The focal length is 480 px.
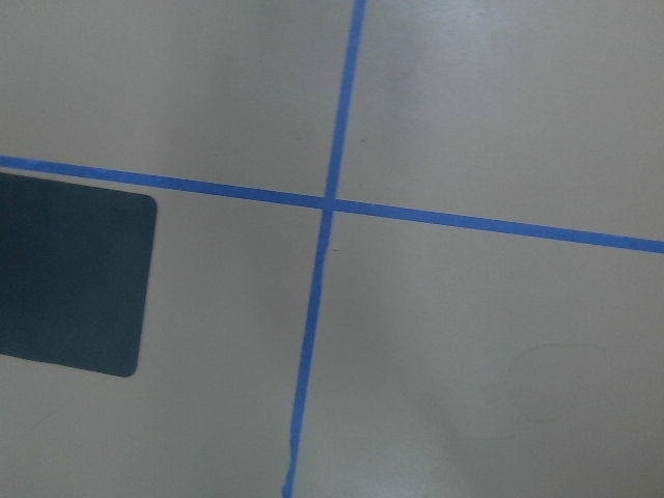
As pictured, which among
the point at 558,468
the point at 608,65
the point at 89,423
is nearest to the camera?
the point at 608,65

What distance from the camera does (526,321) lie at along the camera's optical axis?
404mm

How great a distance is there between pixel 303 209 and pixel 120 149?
169 millimetres

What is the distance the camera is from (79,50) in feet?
1.365

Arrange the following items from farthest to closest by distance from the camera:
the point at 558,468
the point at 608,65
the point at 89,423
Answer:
the point at 89,423 > the point at 558,468 > the point at 608,65

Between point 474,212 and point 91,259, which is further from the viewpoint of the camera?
point 91,259

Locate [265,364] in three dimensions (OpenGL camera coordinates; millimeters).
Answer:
(-59, -104, -423)

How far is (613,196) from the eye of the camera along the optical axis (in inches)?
15.43

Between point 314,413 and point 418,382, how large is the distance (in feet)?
0.312

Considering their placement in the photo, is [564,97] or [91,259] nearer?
[564,97]

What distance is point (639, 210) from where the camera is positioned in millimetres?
391

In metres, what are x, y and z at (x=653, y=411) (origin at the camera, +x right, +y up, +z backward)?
(0.270, -0.138, -0.401)

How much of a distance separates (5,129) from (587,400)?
1.839ft

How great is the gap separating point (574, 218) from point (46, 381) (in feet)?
1.601

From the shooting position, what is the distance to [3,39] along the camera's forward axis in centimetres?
42.0

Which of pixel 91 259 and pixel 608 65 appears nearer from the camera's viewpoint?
pixel 608 65

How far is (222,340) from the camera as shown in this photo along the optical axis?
0.424m

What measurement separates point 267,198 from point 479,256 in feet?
0.615

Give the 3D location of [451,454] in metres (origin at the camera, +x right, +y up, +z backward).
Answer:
(0.104, -0.181, -0.416)

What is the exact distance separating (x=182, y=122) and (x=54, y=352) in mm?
239

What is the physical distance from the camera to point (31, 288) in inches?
17.06

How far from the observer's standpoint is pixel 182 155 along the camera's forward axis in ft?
1.364

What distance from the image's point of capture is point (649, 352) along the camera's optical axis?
15.68 inches
